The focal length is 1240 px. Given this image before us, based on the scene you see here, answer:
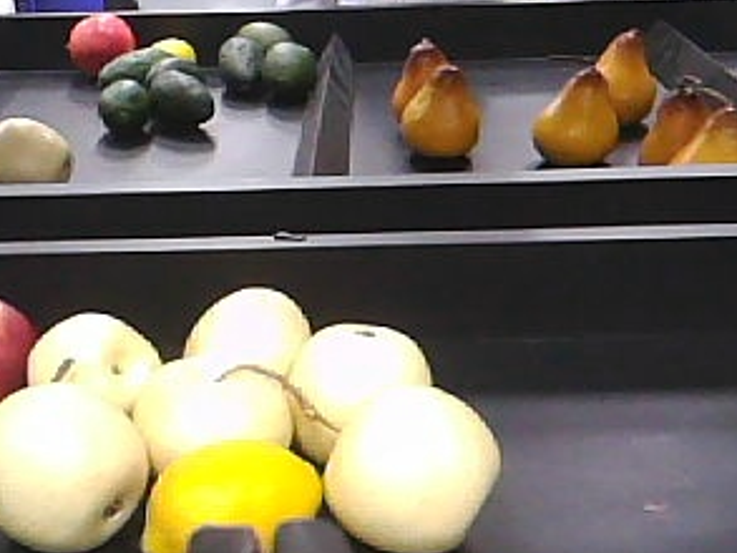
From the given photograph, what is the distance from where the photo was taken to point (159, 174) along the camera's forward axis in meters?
1.184

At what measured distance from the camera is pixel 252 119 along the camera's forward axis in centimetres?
136.5

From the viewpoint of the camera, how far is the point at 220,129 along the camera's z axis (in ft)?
4.340

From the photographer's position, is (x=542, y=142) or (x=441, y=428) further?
(x=542, y=142)

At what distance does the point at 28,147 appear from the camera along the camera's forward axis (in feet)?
3.463

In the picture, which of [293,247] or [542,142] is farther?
[542,142]

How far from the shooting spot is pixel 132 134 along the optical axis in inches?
51.05

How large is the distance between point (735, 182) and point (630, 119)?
360 mm

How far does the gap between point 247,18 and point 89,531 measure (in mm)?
1082

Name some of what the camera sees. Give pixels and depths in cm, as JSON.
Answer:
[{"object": "lemon", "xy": [232, 496], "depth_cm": 56.5}]

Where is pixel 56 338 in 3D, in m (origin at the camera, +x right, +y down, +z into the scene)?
(-0.175, 0.034, 0.685)

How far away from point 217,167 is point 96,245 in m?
0.391

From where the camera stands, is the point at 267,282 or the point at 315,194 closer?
the point at 267,282

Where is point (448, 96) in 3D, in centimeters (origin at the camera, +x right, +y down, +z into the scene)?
(7.3, -16.8, 117.9)

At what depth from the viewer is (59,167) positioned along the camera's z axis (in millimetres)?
1075

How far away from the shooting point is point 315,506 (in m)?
0.594

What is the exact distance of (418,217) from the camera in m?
0.929

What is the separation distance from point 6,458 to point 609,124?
29.48 inches
